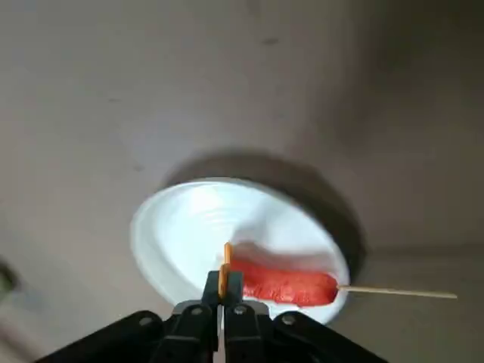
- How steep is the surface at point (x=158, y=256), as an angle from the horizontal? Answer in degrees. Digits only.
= 32
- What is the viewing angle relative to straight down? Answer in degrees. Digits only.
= 37
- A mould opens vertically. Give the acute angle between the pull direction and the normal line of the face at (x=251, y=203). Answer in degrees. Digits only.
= 8
